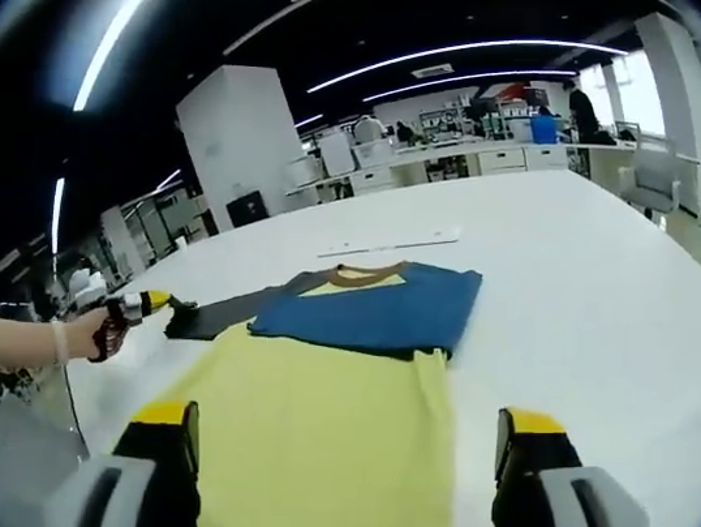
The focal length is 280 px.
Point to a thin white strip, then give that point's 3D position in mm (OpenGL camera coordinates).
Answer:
(388, 241), at (75, 42, -535)

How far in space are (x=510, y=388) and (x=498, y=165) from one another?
2226mm

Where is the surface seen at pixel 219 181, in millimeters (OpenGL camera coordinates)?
(-1529, 981, -2893)

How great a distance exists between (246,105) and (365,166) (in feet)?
5.318

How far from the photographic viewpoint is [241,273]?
65.0 cm

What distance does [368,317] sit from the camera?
1.022 ft

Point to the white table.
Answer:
(590, 271)

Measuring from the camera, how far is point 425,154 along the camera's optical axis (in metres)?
2.521

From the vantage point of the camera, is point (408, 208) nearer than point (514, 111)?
Yes

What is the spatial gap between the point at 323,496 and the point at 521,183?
2.870 feet

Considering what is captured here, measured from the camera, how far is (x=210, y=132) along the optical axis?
2.664 metres

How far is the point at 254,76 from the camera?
2.664 metres

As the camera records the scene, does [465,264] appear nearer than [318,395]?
No

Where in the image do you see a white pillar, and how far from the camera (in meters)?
(232, 141), 2.649 meters

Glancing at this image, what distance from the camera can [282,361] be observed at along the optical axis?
28.4 centimetres

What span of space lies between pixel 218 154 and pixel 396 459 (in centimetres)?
334.4

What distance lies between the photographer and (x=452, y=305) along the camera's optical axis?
0.282 metres

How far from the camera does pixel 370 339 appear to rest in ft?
0.895

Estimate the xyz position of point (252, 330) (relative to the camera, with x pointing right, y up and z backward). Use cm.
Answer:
(-13.6, -9.2, -35.8)

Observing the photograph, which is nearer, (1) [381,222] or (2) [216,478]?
(2) [216,478]
